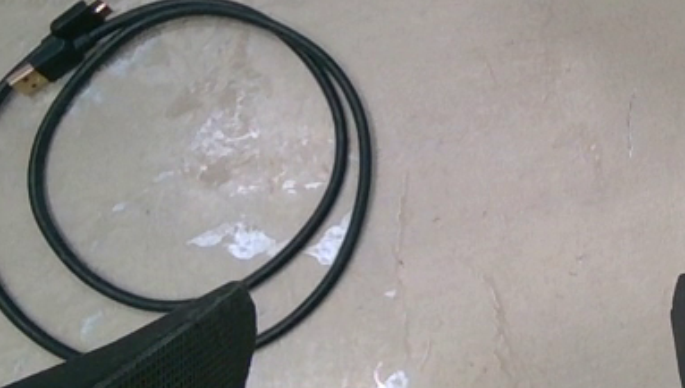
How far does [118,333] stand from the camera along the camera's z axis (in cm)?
35.6

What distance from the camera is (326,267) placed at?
34.4cm

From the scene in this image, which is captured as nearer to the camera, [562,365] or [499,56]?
[562,365]

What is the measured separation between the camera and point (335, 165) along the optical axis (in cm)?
35.2

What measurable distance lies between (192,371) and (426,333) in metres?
0.22

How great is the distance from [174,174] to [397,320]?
0.12 meters

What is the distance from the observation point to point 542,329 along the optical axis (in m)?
0.32

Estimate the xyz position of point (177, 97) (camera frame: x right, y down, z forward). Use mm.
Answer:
(-73, -45, 376)

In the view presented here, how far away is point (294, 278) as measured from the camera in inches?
13.63

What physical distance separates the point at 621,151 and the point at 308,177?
14.1 cm

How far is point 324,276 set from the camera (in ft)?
1.13

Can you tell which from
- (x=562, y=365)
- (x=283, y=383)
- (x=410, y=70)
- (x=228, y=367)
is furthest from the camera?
(x=410, y=70)

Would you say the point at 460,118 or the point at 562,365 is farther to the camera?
the point at 460,118

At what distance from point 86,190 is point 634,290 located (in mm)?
246

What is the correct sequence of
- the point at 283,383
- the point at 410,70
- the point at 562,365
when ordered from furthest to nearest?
the point at 410,70 > the point at 283,383 > the point at 562,365

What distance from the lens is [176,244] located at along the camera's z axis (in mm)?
360

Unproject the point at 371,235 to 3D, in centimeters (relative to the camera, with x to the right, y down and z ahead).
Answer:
(1.4, 1.8, 34.4)

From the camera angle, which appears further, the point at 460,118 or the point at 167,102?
the point at 167,102

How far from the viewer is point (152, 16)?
384mm

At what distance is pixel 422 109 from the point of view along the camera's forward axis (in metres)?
0.35

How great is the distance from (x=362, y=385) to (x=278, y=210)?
0.09 metres

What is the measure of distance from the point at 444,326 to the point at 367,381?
39 millimetres

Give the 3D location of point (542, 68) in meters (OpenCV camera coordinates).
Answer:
(0.093, -0.058, 0.347)
